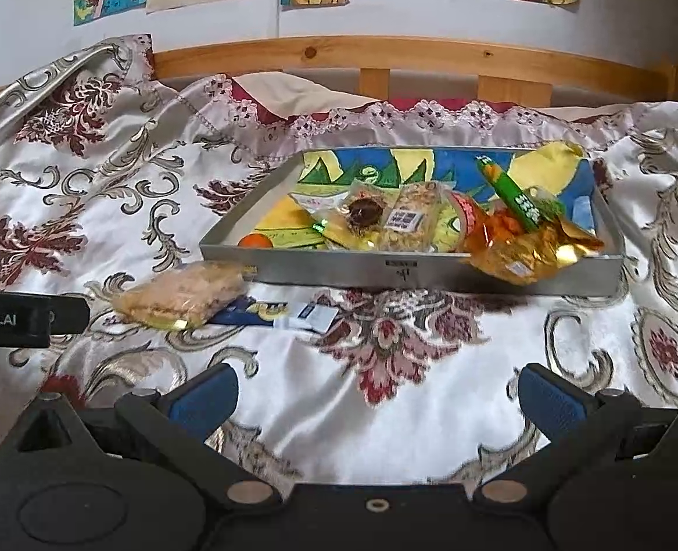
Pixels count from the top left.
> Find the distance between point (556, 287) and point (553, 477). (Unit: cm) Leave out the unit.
25.3
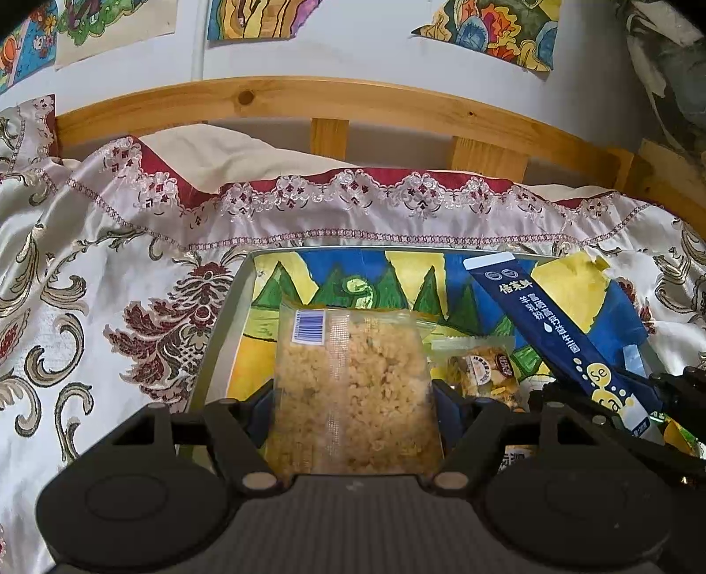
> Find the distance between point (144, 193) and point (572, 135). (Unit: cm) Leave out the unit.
56.2
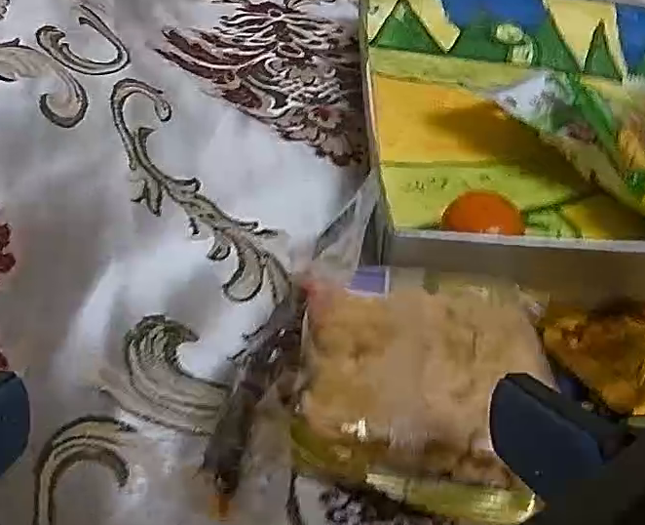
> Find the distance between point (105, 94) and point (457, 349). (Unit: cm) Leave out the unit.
18.0
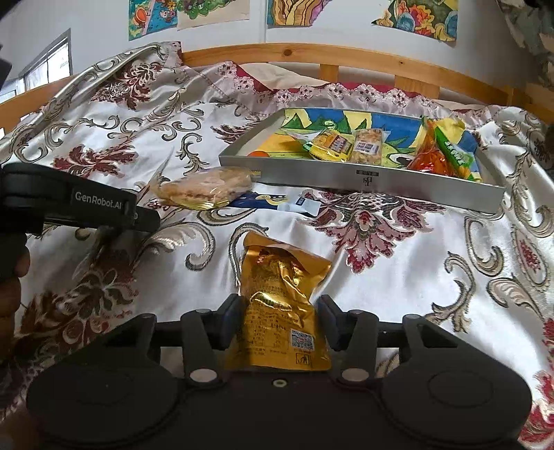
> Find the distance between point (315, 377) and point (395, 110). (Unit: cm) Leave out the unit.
53.7
